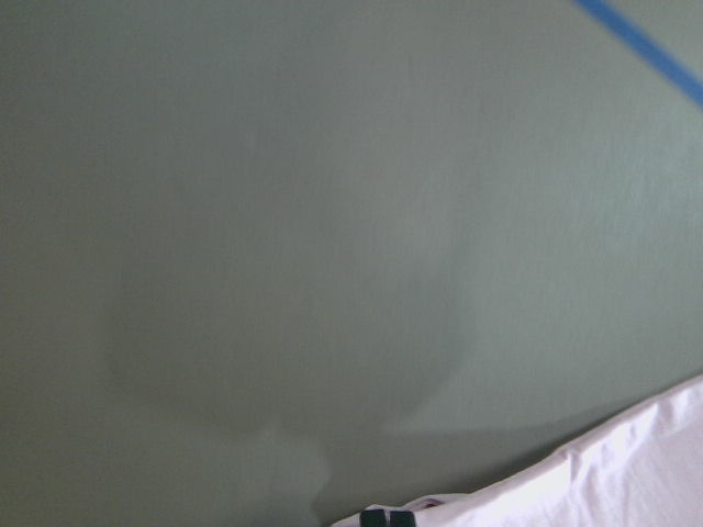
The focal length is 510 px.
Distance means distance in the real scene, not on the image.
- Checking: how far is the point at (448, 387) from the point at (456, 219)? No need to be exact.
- 0.06 m
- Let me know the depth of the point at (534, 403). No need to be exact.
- 0.20 m
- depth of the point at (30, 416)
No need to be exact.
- 0.18 m
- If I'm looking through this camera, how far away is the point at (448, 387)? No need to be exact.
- 0.19 m
